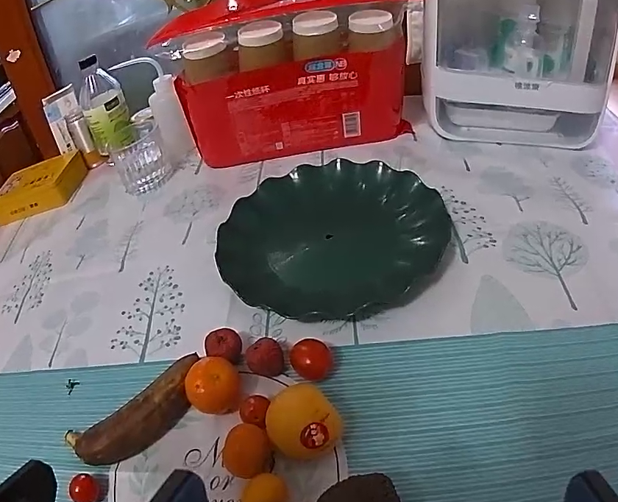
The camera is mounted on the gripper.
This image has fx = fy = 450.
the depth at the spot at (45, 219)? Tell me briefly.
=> The camera is separated from the spot at (45, 219) by 25.8 inches.
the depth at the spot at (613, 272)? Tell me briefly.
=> The camera is separated from the spot at (613, 272) by 15.3 inches.
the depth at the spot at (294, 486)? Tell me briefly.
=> The camera is separated from the spot at (294, 486) by 11.6 inches.
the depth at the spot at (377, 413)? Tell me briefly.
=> The camera is separated from the spot at (377, 413) by 12.9 inches.
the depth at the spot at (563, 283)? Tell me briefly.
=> The camera is separated from the spot at (563, 283) by 15.3 inches.
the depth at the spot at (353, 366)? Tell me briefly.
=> The camera is separated from the spot at (353, 366) by 14.3 inches.
